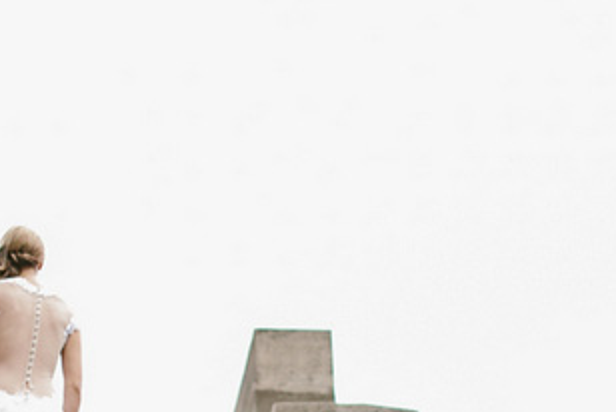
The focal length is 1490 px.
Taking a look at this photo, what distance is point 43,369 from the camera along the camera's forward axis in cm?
584

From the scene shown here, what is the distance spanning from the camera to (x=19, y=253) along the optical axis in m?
6.12

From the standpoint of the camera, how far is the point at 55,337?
233 inches

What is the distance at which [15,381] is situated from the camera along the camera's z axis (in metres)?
5.77

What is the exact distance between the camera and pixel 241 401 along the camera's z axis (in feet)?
42.1

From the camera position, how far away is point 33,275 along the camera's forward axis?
6102 millimetres

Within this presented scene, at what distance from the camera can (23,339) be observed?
5.83 m

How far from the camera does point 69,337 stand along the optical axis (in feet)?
19.8
